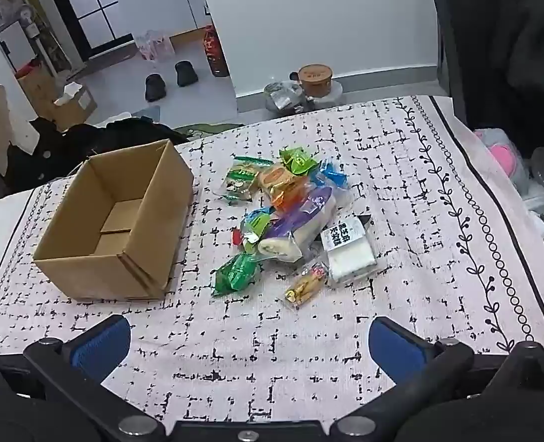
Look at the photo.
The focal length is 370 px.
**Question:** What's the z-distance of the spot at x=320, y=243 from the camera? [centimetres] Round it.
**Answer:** 43 centimeters.

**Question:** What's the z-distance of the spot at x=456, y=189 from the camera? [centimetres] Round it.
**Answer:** 43 centimeters.

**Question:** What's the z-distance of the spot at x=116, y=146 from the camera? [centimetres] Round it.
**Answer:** 122 centimeters.

